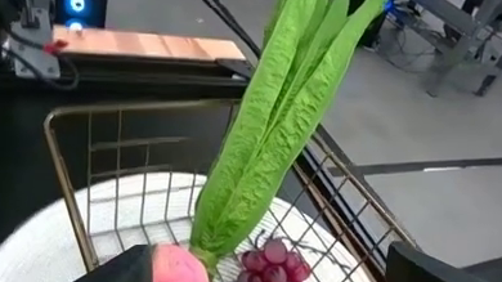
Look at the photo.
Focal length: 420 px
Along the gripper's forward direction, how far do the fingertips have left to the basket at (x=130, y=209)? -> It's 290 mm.
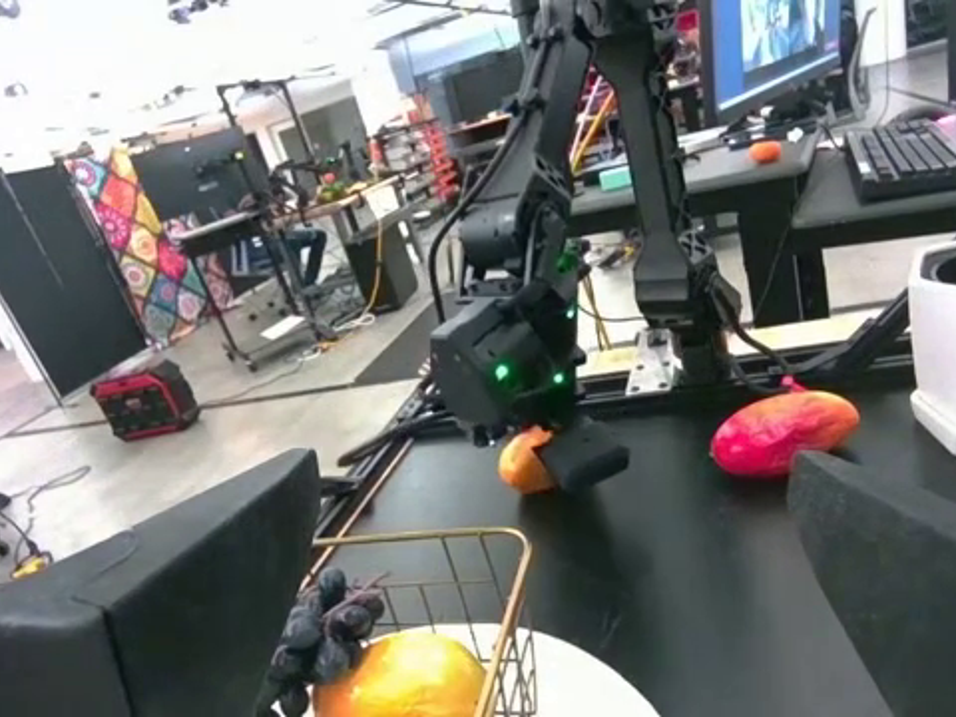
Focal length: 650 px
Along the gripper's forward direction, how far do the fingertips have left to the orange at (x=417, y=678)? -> It's 181 mm.
